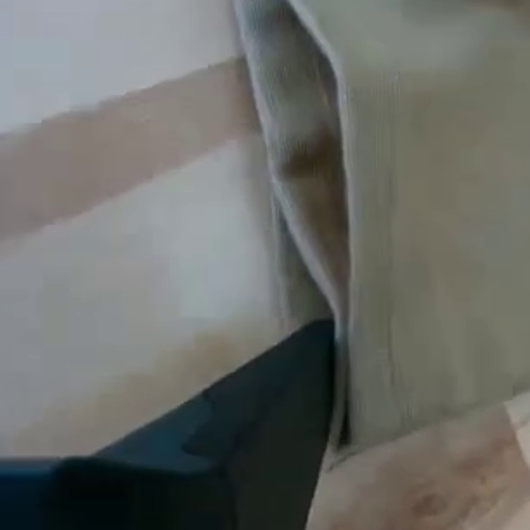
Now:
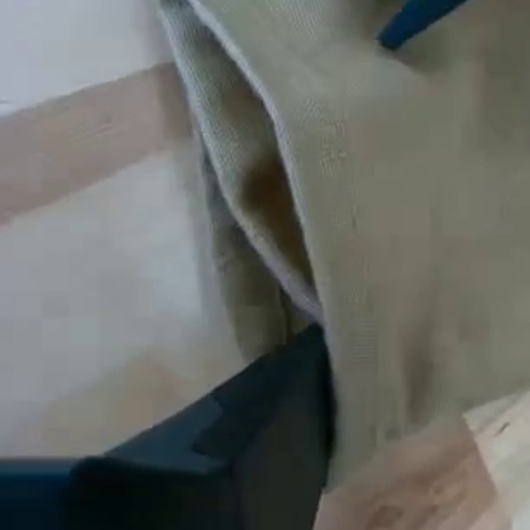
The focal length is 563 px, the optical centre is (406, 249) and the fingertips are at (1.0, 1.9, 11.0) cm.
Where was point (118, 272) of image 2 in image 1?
[183, 260]
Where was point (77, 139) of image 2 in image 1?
[153, 130]
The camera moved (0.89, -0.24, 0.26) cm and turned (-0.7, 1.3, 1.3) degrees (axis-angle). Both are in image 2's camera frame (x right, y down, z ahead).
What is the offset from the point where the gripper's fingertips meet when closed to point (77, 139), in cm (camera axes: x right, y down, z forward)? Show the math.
In image 1: (153, 130)
Lens distortion: small
With the camera's turn undone = (153, 130) rotated by (0.7, -1.3, -1.3) degrees = (134, 127)
Shift in x = 134 - 77 = 57 px
Pixels from centre = 134 - 406 = -272 px
Depth = (focal length * move right - pixels from centre * move ahead) / shift = (563 * 0.89 - (-272) * 0.26) / 57 = (501.07 - (-70.72)) / 57 = 571.79 / 57 = 10.0 cm
Right of the camera = (x - centre x) * depth / focal length = (77 - 406) * 10.0 / 563 = -5.8 cm
Down from the camera = (y - centre y) * depth / focal length = (139 - 249) * 10.0 / 563 = -2.0 cm
Offset = (right, down, depth) - fingertips = (-5.8, -2.0, 10.0) - (1.0, 1.9, 11.0) = (-6.8, -3.9, -1.0) cm
If I closed now, would that point be between the fingertips? no
